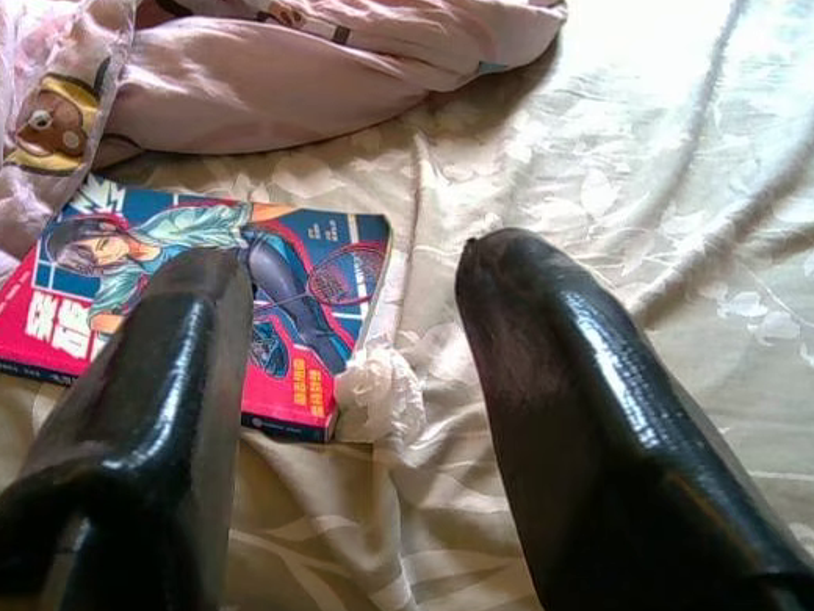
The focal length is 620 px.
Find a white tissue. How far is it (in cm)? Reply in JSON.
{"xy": [379, 395], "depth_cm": 27.0}
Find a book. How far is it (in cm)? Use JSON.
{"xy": [313, 263], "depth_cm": 32.4}
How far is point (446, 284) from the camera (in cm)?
32.3
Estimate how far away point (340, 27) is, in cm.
38.9
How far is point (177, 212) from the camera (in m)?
0.350
